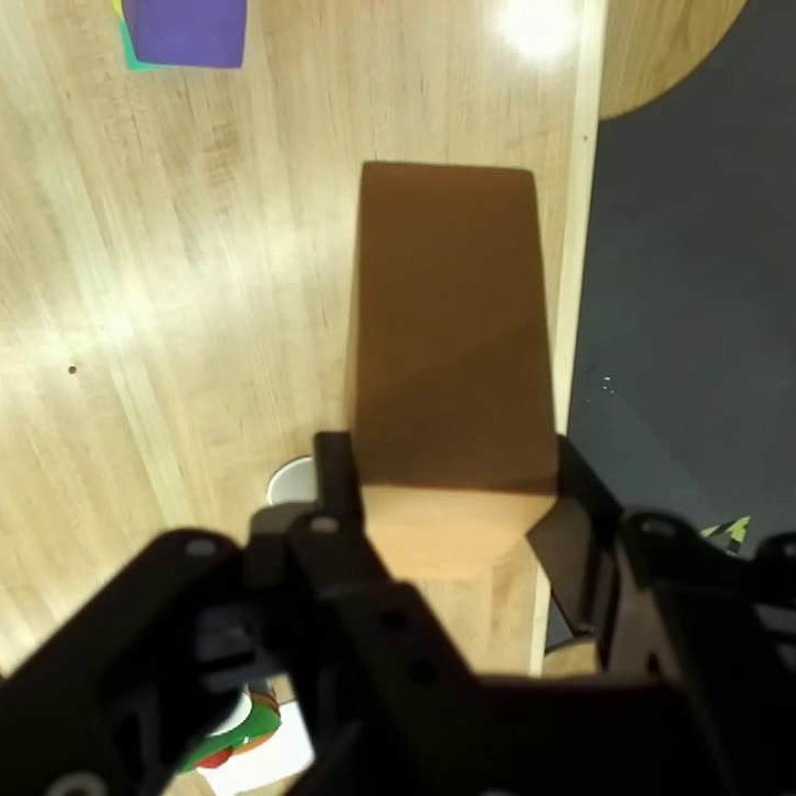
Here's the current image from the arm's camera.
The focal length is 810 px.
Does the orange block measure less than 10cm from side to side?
yep
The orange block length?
9.4cm
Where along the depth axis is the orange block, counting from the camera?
16.4cm
